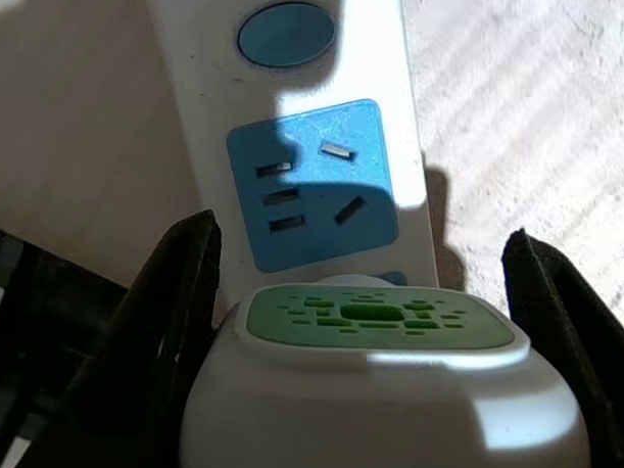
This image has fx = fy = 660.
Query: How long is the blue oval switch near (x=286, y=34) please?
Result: 21 millimeters.
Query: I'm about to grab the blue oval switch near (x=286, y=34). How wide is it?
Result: 13 millimeters.
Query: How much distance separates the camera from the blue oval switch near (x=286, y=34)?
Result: 137 millimeters.
